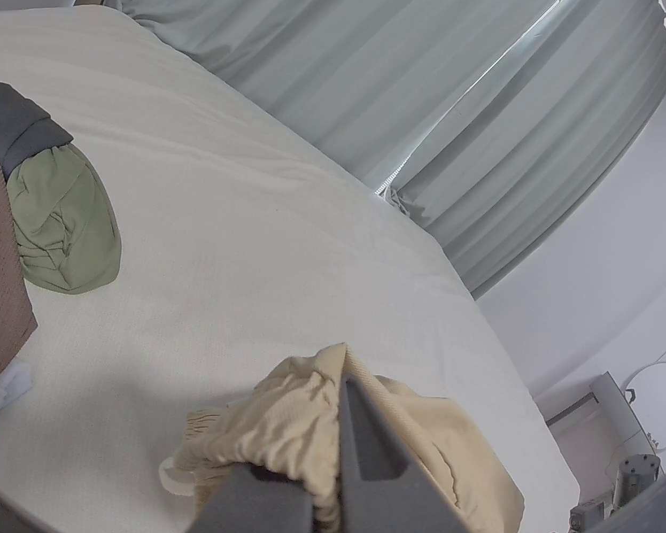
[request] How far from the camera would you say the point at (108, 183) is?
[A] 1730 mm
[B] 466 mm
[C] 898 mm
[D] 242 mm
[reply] D
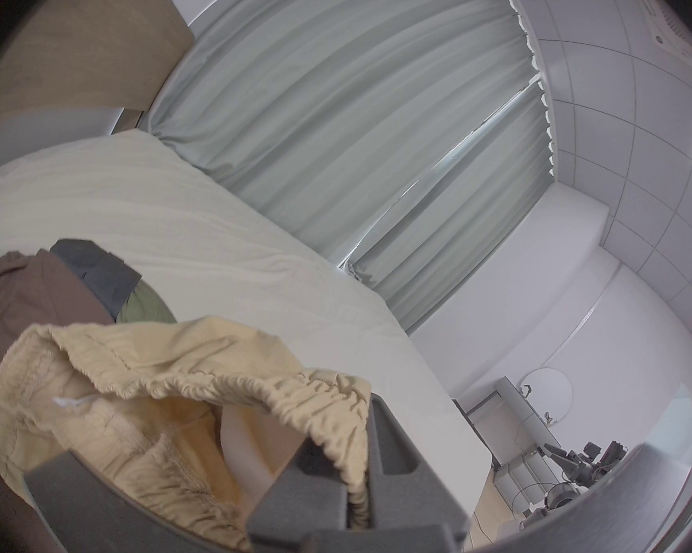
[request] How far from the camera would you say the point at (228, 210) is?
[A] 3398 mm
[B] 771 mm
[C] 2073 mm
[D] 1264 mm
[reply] B
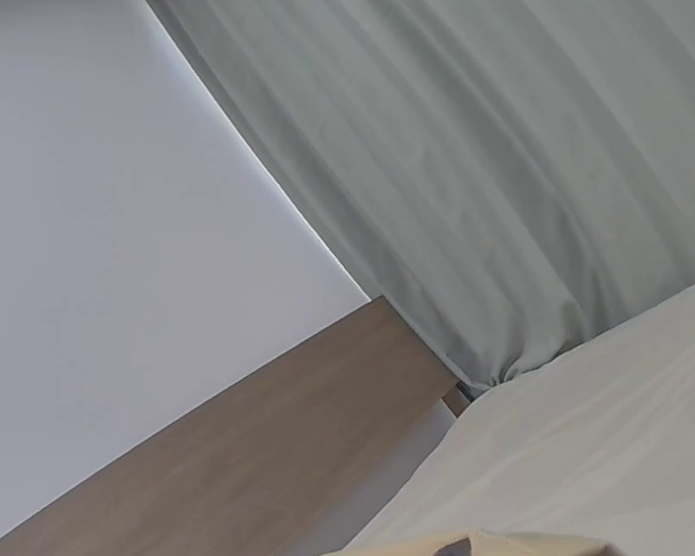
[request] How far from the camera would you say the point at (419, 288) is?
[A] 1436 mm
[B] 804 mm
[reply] A
